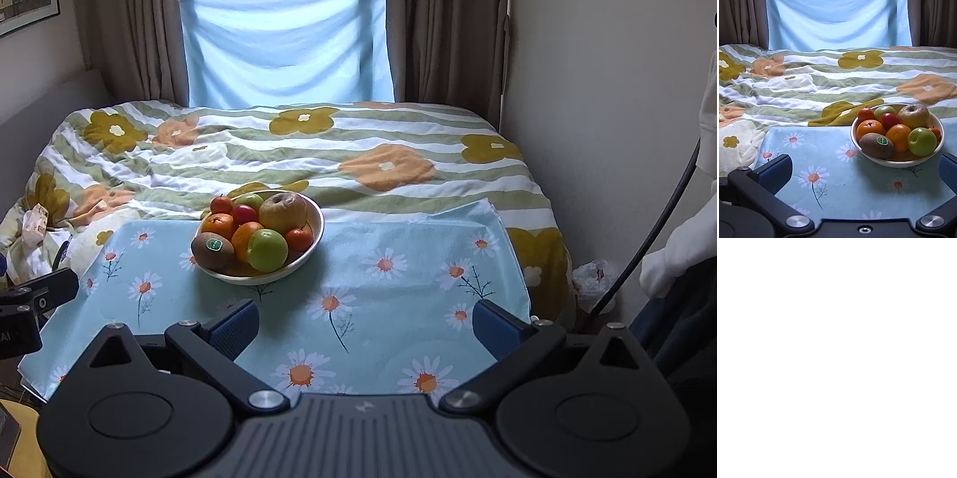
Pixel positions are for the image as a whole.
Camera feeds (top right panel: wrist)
[request] Before the grasp: does the green apple at [922, 142] fit within a 0.03 metres grip aperture? Reply YES or NO.
[reply] NO
[request] Depth-wise, which is further back, the green apple at [922, 142] or the large yellow apple at [914, 115]?
[reply] the large yellow apple
[request] I'm curious how wide the kiwi at [876, 145] is. A rough figure will do.
[reply] 0.04 metres
